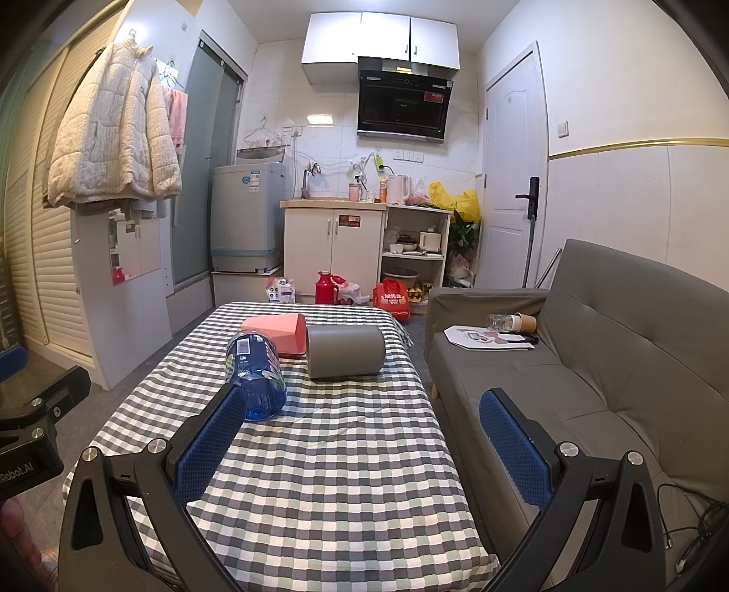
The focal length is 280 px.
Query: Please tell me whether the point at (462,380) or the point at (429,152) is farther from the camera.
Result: The point at (429,152).
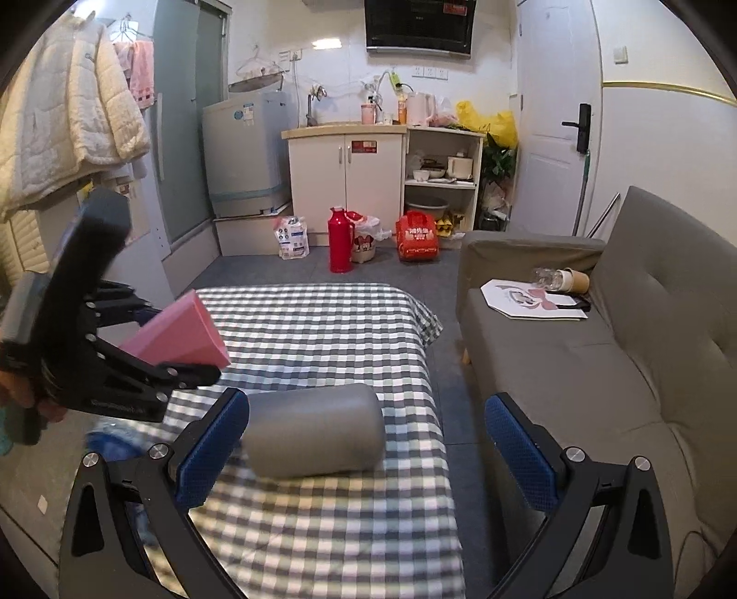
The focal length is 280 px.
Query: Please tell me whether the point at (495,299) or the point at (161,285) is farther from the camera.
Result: The point at (161,285).
